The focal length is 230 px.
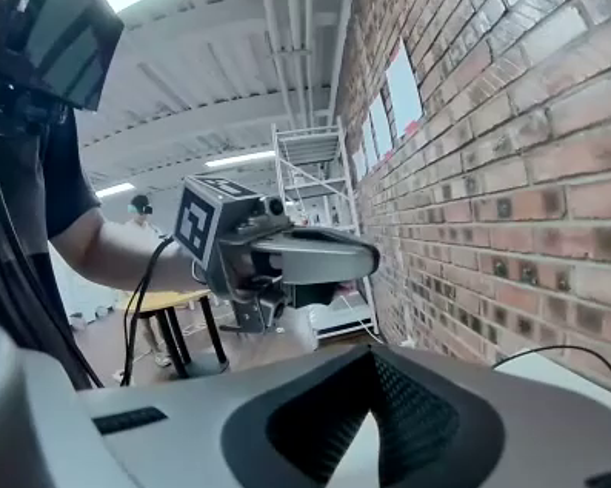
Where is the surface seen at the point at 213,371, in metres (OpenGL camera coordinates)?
(-0.797, -1.042, -1.834)

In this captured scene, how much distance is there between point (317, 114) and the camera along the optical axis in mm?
2901

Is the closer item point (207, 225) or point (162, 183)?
point (207, 225)

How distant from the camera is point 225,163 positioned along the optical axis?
376.3 cm

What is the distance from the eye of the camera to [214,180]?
23.7 centimetres

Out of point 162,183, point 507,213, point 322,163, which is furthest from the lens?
point 162,183

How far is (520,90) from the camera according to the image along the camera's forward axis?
0.21 meters

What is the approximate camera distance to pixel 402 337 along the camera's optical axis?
1.22 m

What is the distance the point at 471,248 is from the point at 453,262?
0.358 feet

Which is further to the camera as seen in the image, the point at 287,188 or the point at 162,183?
the point at 162,183

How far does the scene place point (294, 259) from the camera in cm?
18.2

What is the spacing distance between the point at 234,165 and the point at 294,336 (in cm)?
294.4

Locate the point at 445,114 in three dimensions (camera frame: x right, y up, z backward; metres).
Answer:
(0.332, 0.324, -0.444)

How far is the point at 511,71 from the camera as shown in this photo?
215 millimetres

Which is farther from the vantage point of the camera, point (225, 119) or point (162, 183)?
point (162, 183)

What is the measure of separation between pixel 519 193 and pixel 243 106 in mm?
3388

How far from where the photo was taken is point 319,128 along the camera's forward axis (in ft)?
6.09

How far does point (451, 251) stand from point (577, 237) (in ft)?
1.25

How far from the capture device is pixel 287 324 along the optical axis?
8.693ft

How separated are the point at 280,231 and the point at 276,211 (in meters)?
0.02

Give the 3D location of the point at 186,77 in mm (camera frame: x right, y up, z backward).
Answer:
(-1486, 1838, -2281)

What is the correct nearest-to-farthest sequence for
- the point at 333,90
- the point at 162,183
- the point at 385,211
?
the point at 385,211 < the point at 333,90 < the point at 162,183

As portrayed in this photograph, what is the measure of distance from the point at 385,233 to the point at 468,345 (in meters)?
0.78
